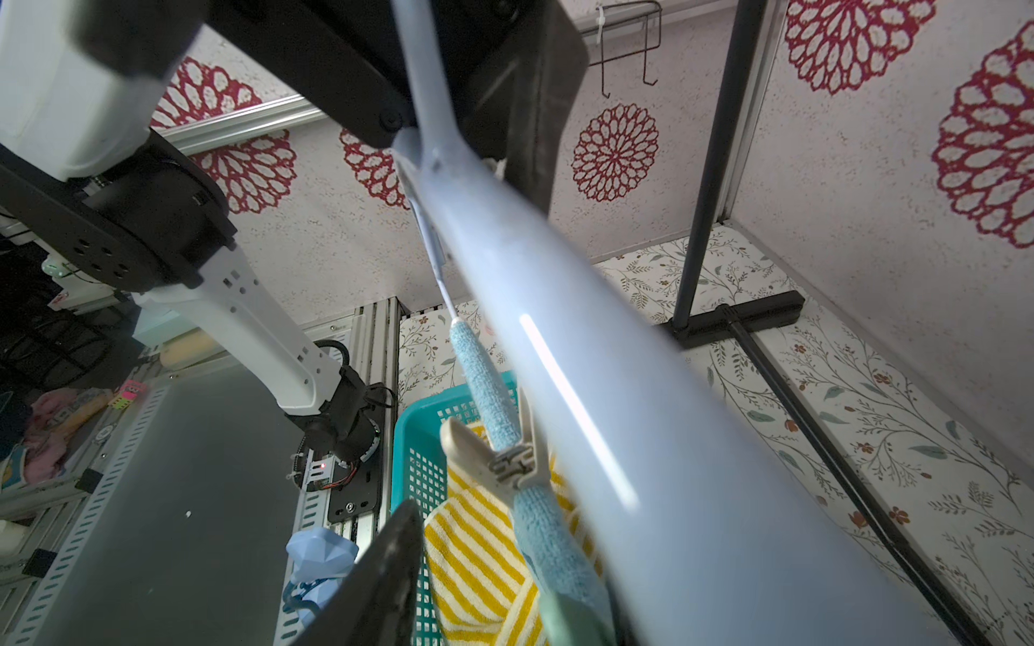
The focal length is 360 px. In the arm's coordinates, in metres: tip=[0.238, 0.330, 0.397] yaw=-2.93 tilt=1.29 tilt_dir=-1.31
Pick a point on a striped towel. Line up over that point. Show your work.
Striped towel: pixel (482, 586)
Where the gripper would land: (522, 540)
Offset right in the picture: about -0.083 m
Offset up in the picture: about 0.055 m, ignoring height (the point only appears below the landing spot because of the viewpoint)
Picture right, in the arm's axes = (cos(yaw), sin(yaw)) = (cos(-2.93), sin(-2.93)) = (-0.978, -0.210)
Picture up, in the arm's axes = (-sin(yaw), cos(yaw)) = (0.210, -0.978)
Move = offset right * picture right + offset up * picture up = -0.083 * (-0.978, -0.210) + 0.055 * (0.210, -0.978) = (0.093, -0.036) m
Target = tip + move = (0.238, 0.330) + (0.093, -0.036) = (0.331, 0.294) m
Distance to move = sqrt(0.093^2 + (-0.036)^2) = 0.100 m
Lined up before moving (within 0.02 m)? 0.100 >= 0.02, so no
